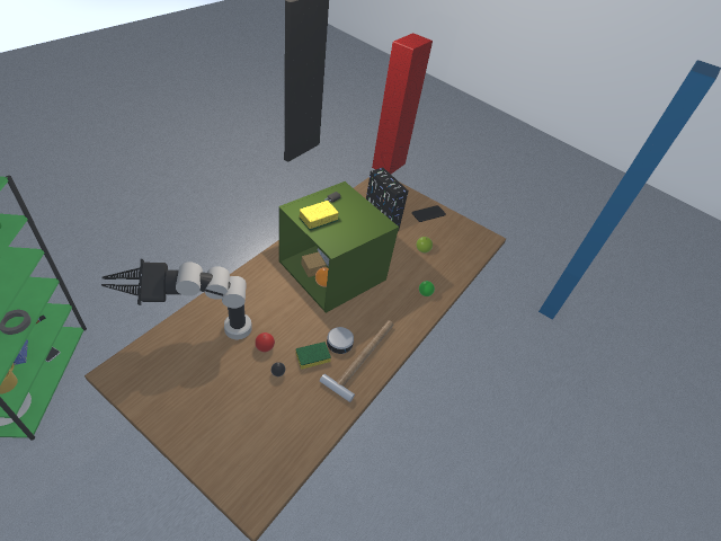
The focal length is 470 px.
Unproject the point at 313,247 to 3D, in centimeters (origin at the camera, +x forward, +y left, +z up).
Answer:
(179.4, 17.8, 8.8)

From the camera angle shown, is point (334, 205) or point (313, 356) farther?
point (334, 205)

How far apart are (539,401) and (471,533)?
2.595ft

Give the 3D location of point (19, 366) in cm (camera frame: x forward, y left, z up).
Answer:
(203.1, 147.2, -41.6)

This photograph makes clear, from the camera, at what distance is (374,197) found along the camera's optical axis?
1885 millimetres

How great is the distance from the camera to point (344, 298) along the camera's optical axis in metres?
1.613

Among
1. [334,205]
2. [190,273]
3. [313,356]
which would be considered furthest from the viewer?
[334,205]

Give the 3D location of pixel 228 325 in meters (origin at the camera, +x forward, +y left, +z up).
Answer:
(1.472, 0.414, -0.171)

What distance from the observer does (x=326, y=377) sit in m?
1.398

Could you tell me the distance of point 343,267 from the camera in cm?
148.2

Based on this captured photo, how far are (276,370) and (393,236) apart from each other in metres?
0.572

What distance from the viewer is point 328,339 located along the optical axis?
1.483 meters

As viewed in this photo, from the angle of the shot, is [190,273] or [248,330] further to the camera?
[248,330]

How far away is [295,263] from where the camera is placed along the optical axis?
172.5 cm

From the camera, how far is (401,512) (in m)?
2.003

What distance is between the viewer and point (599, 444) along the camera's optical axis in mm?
2332

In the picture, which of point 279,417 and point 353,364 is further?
point 353,364

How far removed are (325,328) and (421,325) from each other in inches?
13.10

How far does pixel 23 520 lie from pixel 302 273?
1.456 meters

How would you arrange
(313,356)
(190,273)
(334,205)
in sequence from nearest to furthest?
(190,273) → (313,356) → (334,205)

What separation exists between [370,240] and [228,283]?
0.452m

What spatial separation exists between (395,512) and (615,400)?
4.478ft

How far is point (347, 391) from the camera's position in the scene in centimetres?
137.3
